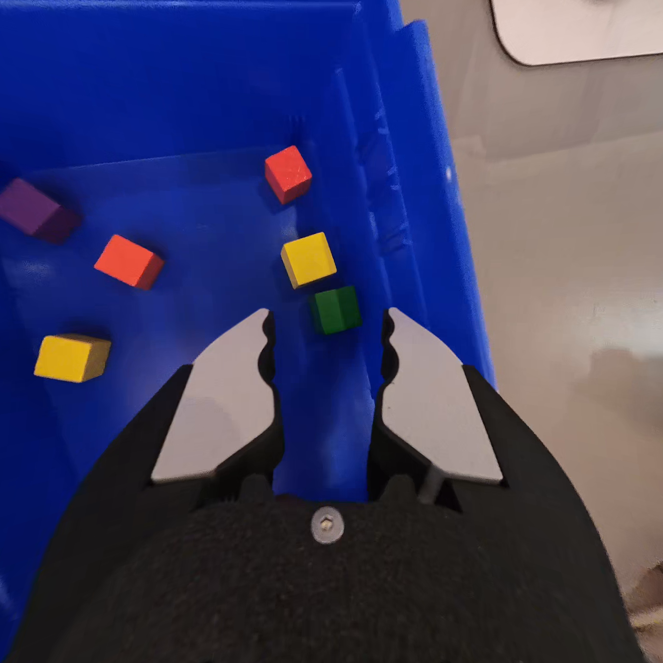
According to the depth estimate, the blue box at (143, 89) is 12.3 cm from the camera.
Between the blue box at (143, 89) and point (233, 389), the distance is 14.1 cm.
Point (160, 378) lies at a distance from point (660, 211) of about 44.7 cm.
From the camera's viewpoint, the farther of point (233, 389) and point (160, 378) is point (160, 378).
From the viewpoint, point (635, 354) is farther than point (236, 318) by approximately 8.6 cm.
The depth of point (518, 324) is 23.1 cm.
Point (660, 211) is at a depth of 26.2 cm.
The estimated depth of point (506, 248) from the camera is 22.5 cm.
